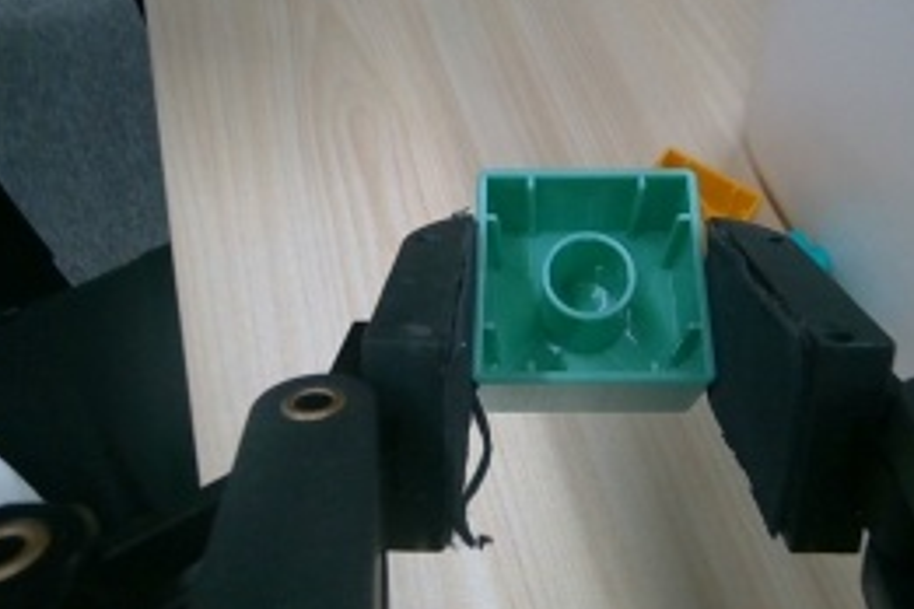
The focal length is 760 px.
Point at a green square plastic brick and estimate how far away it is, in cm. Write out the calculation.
Location: (593, 320)
Edges: (593, 173), (593, 411)
Size in pixels = 411 − 173 = 238 px
Physical size ≈ 3.1 cm
Distance = focal length × physical size ÷ size in pixels = 760 × 3.1 ÷ 238 = 9.9 cm
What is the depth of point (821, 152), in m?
0.19
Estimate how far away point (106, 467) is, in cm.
28.6
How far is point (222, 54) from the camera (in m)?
0.29
